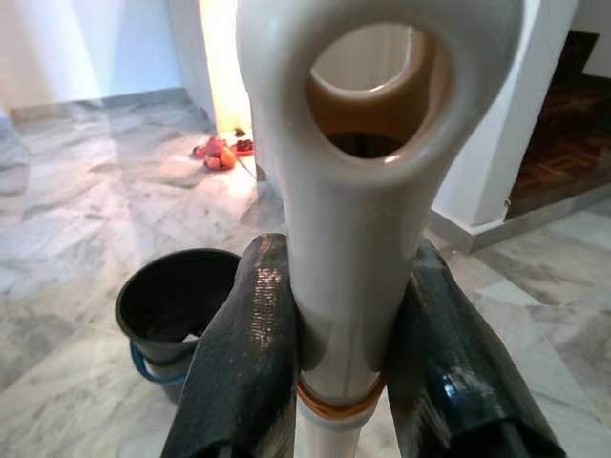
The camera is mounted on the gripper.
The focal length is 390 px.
[request] What is the true 3D distance from the surface at (108, 430) to the surface at (22, 336)?
[reply] 16.2 in.
[request] distance from camera to the surface at (103, 338)?
[reply] 40.9 in.
[request] Please tell me the depth of the surface at (108, 430) as seen from the camera.
[reply] 33.5 in.
[request] How far are the surface at (50, 364) and the surface at (336, 298) from each other?
[reply] 46.0 in.
[request] Camera-to-surface at (50, 364) range?
[reply] 38.4 in.
[request] Depth to the surface at (119, 308), please.
[reply] 30.2 in.
[request] Are the camera and the surface at (22, 336) more than 23 in apart?
[reply] Yep.
[request] The surface at (85, 444) and the surface at (336, 298): which of them is farther from the lens?
[reply] The surface at (85, 444).
